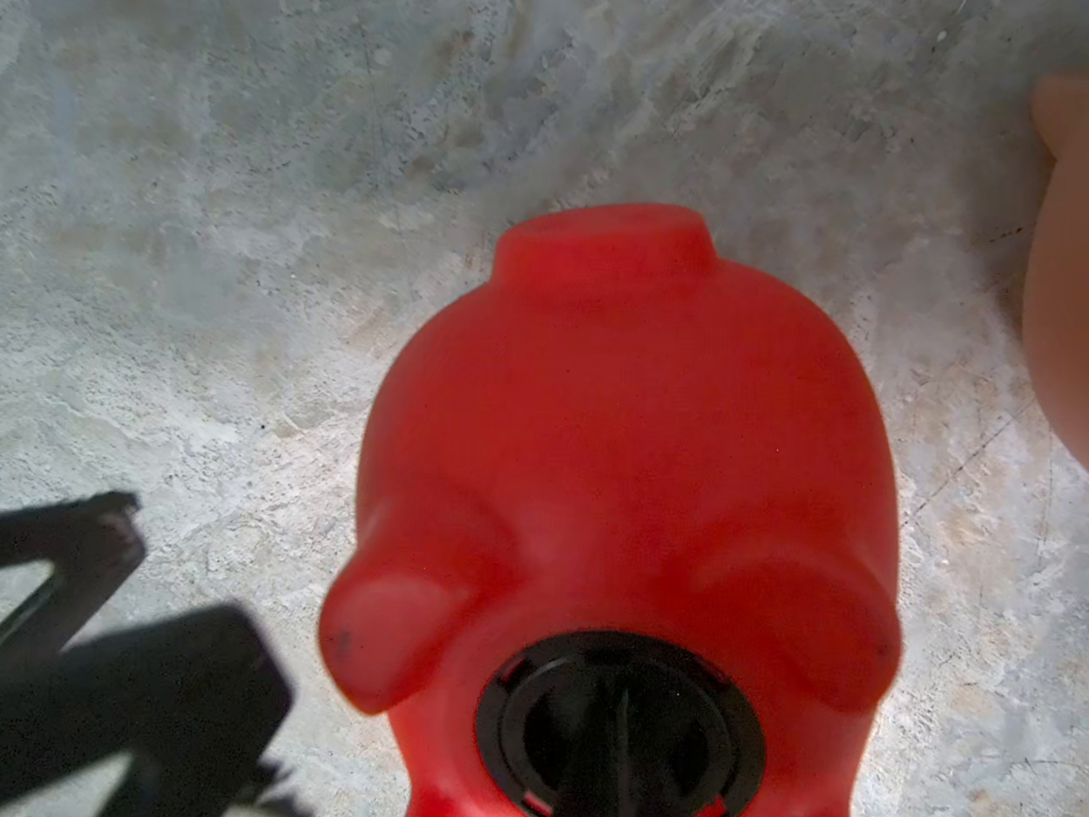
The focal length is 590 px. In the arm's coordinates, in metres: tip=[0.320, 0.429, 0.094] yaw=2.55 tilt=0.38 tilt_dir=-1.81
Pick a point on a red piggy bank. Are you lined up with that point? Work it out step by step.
Red piggy bank: pixel (628, 463)
Where the gripper would land: (646, 541)
Offset right in the image ≈ 0.004 m
Offset up in the image ≈ 0.044 m
Image right, in the arm's axes = (cos(yaw), sin(yaw)) = (cos(2.55), sin(2.55)) = (-0.830, 0.558)
Image up, in the arm's axes = (-sin(yaw), cos(yaw)) = (-0.558, -0.830)
Move = offset right * image right + offset up * image up = 0.004 * (-0.830, 0.558) + 0.044 * (-0.558, -0.830) = (-0.028, -0.034) m
Goal = tip + move = (0.320, 0.429) + (-0.028, -0.034) = (0.292, 0.395) m
Length of the move = sqrt((-0.028)^2 + (-0.034)^2) = 0.044 m
Lined up (within 0.02 m)? 0.044 >= 0.02, so no
